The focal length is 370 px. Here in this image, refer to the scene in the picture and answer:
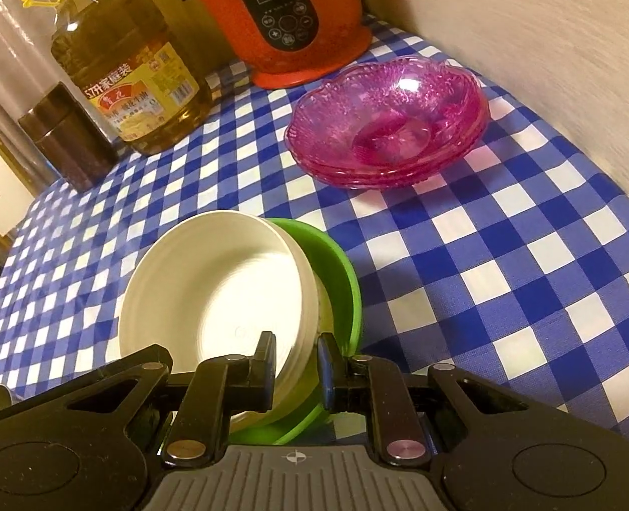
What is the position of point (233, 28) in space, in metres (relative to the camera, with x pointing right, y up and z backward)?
(-0.107, 0.313, -0.438)

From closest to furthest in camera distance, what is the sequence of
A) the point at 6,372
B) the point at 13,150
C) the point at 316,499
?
the point at 316,499 → the point at 6,372 → the point at 13,150

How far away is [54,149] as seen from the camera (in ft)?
1.728

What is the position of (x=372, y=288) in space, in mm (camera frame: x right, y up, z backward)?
(42, -24, -269)

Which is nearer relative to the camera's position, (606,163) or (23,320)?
(606,163)

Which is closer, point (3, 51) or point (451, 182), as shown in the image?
point (451, 182)

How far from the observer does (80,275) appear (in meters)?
0.436

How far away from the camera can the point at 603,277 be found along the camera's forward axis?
0.200 metres

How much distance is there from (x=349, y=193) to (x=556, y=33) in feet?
0.795

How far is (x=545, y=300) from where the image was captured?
0.212 meters

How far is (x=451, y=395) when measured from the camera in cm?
7.7

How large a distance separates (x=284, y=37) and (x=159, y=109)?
212 millimetres

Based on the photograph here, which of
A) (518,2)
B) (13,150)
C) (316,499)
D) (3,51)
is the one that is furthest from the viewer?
(13,150)

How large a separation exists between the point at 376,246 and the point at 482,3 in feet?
0.934

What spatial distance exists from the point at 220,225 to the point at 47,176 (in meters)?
1.802

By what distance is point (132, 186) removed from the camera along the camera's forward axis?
1.713ft

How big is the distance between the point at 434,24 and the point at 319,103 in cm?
23.2

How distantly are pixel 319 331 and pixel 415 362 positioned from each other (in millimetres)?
106

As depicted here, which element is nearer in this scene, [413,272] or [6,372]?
[413,272]

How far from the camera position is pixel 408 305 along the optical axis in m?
0.250

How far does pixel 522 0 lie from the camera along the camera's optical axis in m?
0.235

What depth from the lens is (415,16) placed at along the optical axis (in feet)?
1.495

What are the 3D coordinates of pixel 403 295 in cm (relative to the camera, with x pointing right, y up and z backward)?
(6.2, -2.8, -25.6)
